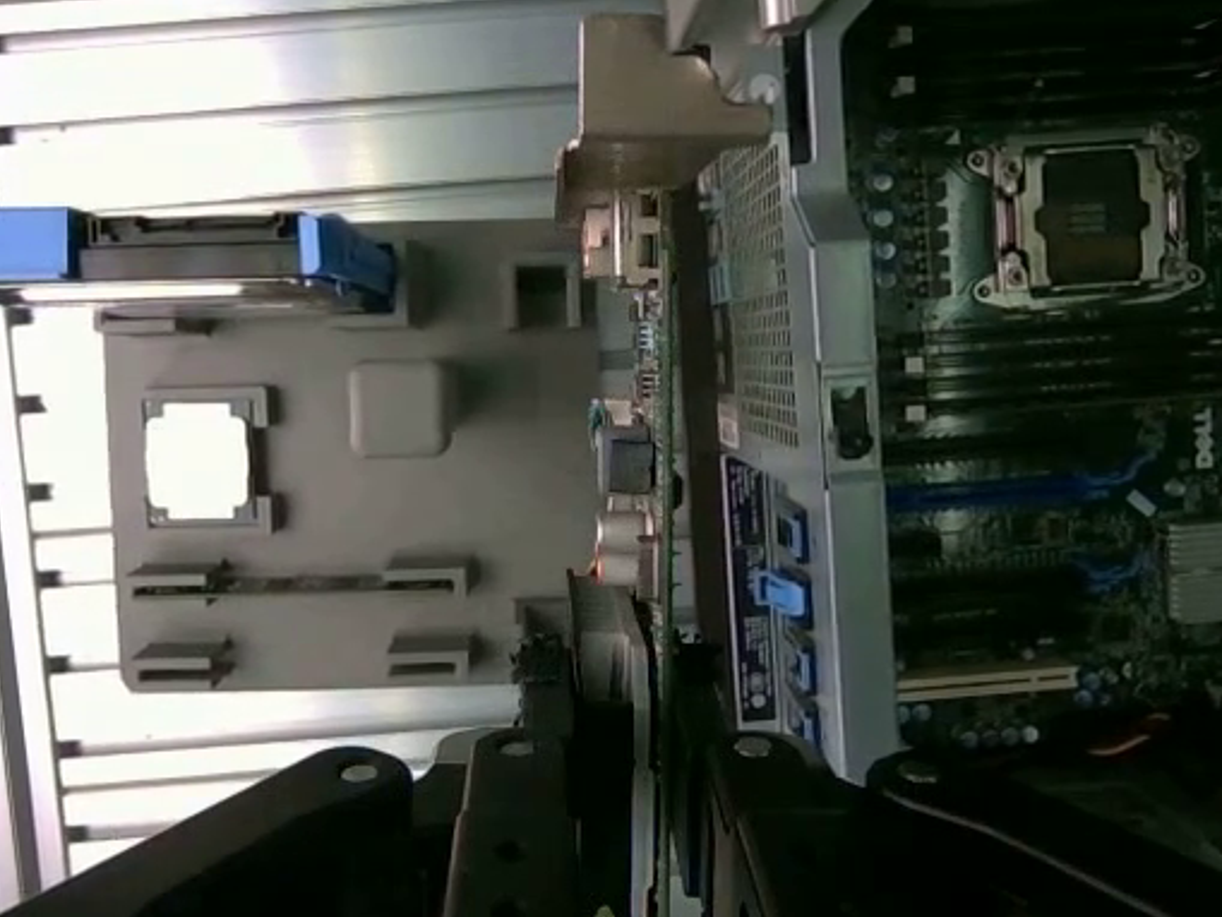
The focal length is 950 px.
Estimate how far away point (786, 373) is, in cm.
29.3
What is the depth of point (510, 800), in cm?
9.6
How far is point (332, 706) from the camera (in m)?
0.43
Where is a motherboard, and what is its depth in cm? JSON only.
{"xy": [1098, 183], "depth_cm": 40.2}
